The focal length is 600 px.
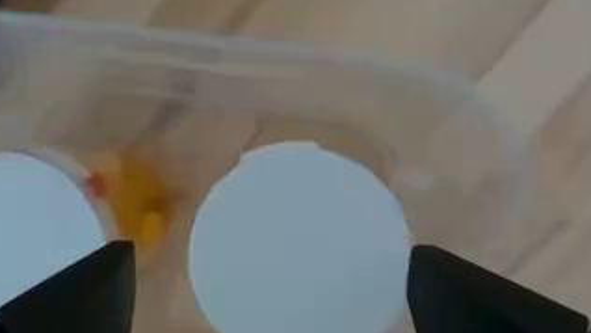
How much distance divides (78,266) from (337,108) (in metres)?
0.108

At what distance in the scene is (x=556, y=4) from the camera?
180mm

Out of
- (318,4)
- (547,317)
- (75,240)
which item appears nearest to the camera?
(547,317)

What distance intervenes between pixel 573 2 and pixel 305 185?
11.2 cm

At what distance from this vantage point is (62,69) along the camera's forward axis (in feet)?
0.590

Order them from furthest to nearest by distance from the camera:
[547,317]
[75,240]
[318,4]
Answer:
[318,4] > [75,240] > [547,317]

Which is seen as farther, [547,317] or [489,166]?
[489,166]

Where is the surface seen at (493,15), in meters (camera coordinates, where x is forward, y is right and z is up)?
(0.180, 0.056, 0.043)

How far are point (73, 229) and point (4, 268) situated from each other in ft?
0.053

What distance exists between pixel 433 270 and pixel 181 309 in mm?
111

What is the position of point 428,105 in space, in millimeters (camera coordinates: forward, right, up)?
(182, 38, 18)

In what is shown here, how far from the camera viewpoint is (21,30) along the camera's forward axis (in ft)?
0.584

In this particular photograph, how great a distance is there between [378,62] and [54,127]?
0.101 metres

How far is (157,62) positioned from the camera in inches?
7.09

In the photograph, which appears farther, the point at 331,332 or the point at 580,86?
the point at 580,86

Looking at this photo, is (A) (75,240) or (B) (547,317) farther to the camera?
(A) (75,240)

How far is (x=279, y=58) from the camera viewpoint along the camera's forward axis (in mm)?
180

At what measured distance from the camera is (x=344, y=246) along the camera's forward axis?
11.7cm

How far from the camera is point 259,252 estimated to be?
11.7 cm

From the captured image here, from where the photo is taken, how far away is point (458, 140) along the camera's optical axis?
0.184 m

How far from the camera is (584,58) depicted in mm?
182

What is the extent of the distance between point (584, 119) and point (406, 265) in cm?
9.6

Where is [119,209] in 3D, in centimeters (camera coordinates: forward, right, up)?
(13.6, -4.1, -1.0)
